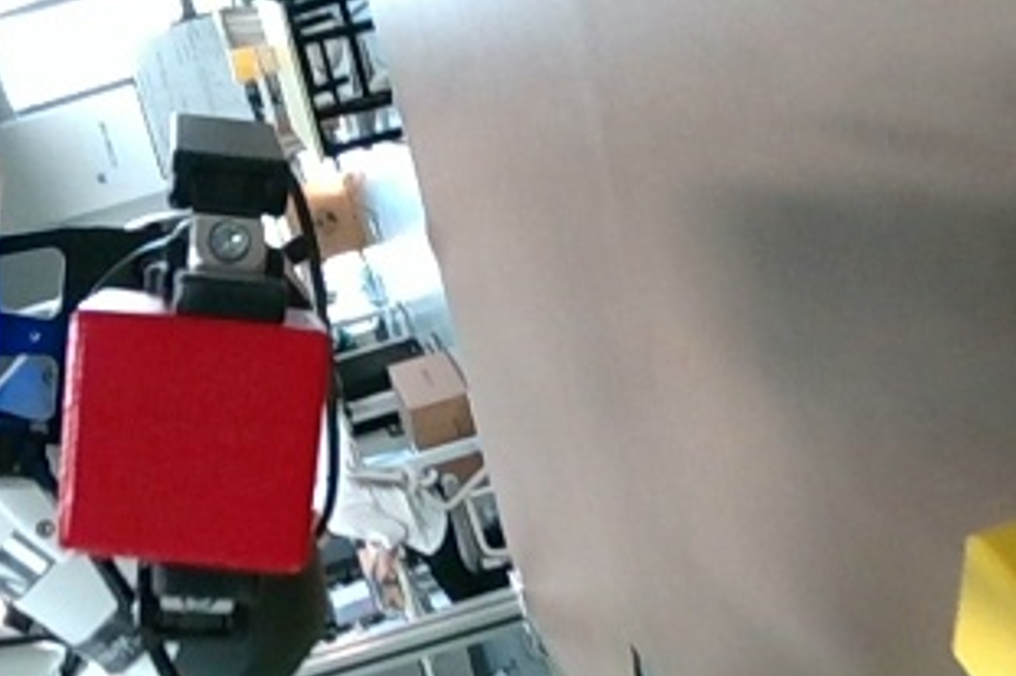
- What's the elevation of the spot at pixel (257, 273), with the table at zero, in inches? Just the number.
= 7.9
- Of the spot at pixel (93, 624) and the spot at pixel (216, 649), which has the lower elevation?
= spot at pixel (216, 649)
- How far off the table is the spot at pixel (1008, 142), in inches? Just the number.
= 0.0
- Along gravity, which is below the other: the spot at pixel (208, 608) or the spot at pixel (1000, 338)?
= spot at pixel (1000, 338)
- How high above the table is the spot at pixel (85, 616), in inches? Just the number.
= 11.9
